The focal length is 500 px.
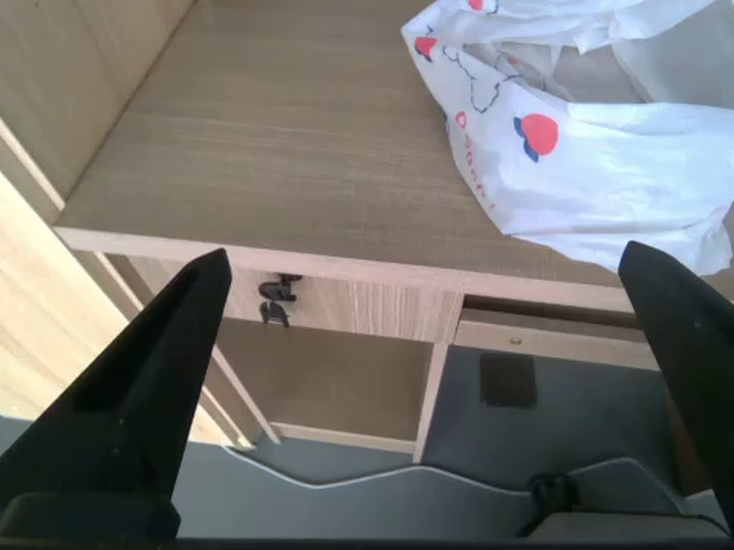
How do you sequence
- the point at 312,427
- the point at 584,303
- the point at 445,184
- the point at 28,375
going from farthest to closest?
the point at 312,427 > the point at 28,375 > the point at 445,184 > the point at 584,303

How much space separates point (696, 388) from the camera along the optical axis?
9.7 centimetres

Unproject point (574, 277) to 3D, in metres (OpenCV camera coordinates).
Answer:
(0.149, 0.002, 0.359)

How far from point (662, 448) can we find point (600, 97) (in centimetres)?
80.0

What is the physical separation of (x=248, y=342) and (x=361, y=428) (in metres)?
0.28

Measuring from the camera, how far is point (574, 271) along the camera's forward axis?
36.1cm

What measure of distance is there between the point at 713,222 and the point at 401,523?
2.521 ft

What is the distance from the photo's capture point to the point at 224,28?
1.800 ft

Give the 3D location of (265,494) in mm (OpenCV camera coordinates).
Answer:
(-188, 412, 938)

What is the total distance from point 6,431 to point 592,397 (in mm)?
1238

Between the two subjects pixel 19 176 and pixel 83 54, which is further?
pixel 83 54

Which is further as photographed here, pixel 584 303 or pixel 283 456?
pixel 283 456

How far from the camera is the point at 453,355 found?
110.1 cm

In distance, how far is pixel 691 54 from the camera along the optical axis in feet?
1.46

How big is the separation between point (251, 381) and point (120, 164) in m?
0.42

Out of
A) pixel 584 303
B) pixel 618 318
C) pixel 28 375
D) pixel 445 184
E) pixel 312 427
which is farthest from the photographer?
pixel 312 427

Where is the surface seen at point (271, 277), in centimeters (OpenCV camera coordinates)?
(-7.7, 0.3, 41.5)

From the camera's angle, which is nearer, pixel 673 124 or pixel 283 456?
pixel 673 124

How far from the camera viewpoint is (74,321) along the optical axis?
0.56 meters

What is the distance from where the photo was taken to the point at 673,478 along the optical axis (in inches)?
36.72

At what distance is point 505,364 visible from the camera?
3.575 feet

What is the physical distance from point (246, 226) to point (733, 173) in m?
0.33

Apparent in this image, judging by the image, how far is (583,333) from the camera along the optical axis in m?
0.45
